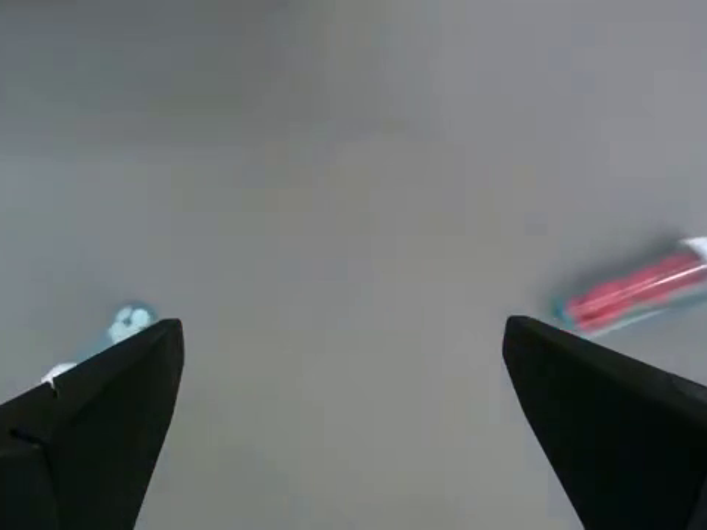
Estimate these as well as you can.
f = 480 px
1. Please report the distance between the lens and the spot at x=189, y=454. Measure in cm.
About 24.7cm
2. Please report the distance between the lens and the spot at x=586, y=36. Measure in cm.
About 18.2cm
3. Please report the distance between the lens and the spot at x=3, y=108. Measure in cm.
About 18.1cm
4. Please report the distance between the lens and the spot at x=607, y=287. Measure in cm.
About 21.9cm
